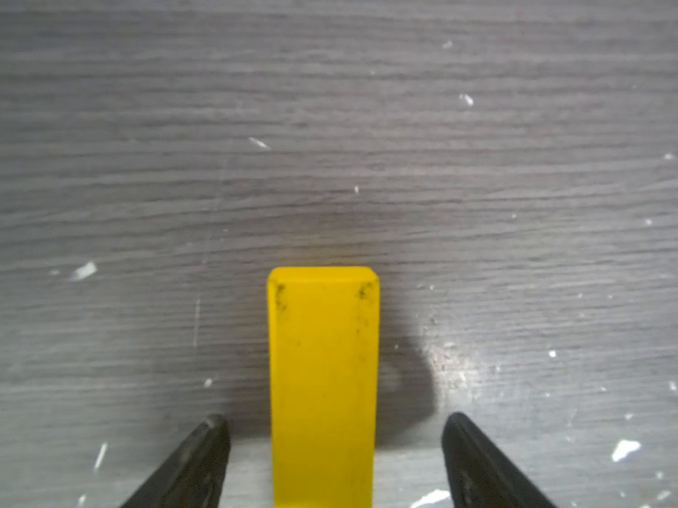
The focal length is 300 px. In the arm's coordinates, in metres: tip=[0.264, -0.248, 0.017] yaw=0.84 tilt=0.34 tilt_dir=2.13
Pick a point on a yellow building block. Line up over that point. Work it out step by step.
Yellow building block: at (308, 469)
Where the gripper would land: (327, 433)
Error right in the image ≈ -0.006 m
Error up in the image ≈ 0.000 m
Image right, in the arm's axes = (cos(yaw), sin(yaw)) = (cos(0.84), sin(0.84)) = (0.667, 0.745)
Image up, in the arm's axes = (-sin(yaw), cos(yaw)) = (-0.745, 0.667)
Move = error right * image right + error up * image up = -0.006 * (0.667, 0.745) + 0.000 * (-0.745, 0.667) = (-0.004, -0.004) m
Goal = tip + move = (0.264, -0.248) + (-0.004, -0.004) = (0.260, -0.252) m
Length of the move = sqrt((-0.004)^2 + (-0.004)^2) = 0.006 m
Lined up already (within 0.02 m)? 0.006 < 0.02, so yes
